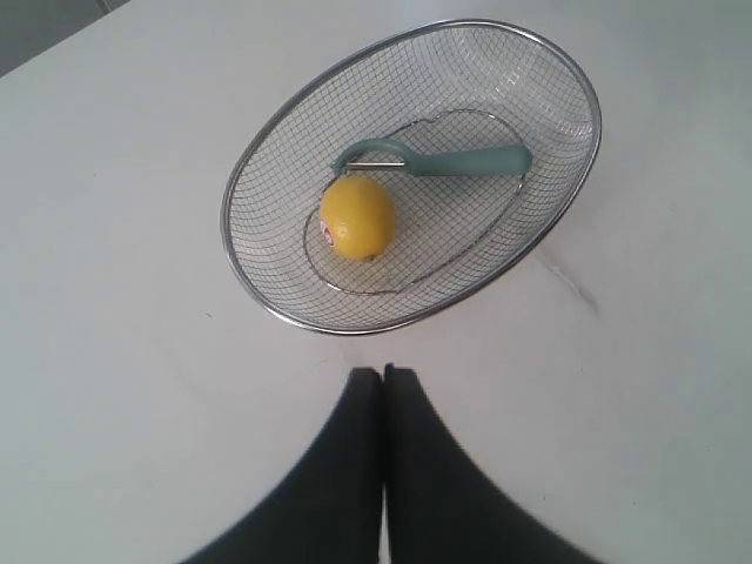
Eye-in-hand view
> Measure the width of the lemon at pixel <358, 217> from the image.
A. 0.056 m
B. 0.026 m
A
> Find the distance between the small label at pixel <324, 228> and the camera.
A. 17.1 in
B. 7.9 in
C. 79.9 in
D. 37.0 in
A
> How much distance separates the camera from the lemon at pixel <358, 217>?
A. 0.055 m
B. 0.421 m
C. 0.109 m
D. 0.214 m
B
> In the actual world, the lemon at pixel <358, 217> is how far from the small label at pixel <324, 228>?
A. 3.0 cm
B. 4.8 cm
A
